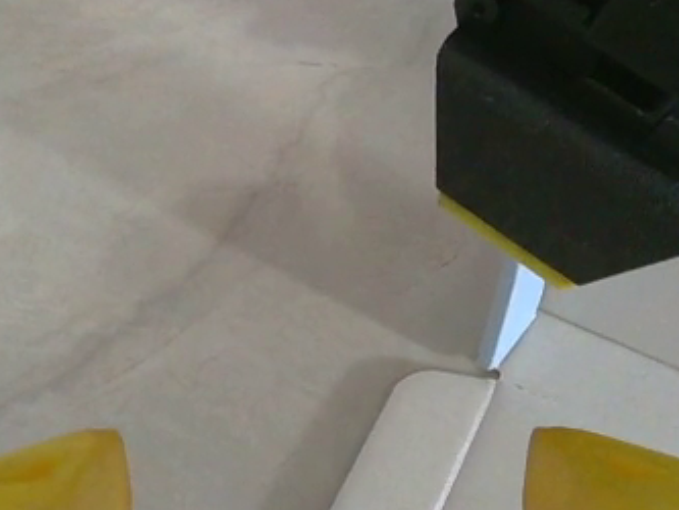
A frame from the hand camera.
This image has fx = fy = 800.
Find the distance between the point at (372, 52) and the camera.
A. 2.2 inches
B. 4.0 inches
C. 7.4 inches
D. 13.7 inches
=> D. 13.7 inches
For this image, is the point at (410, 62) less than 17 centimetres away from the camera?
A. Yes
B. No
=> B. No
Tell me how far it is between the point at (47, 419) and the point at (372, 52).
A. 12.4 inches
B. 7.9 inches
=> B. 7.9 inches
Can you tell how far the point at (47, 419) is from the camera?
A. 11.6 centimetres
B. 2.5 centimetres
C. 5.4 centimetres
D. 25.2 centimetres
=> D. 25.2 centimetres
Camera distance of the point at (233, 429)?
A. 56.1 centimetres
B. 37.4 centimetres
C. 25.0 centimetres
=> C. 25.0 centimetres
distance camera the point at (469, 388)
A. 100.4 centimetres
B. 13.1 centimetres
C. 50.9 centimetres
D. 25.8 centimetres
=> D. 25.8 centimetres
